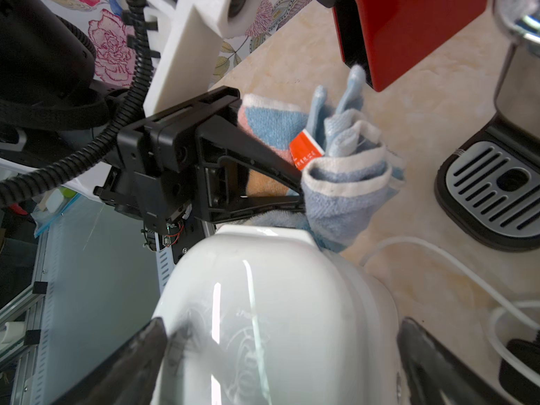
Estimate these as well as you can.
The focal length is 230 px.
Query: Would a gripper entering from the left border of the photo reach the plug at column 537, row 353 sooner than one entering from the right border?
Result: No
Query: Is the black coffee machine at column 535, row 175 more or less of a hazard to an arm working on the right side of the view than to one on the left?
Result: More
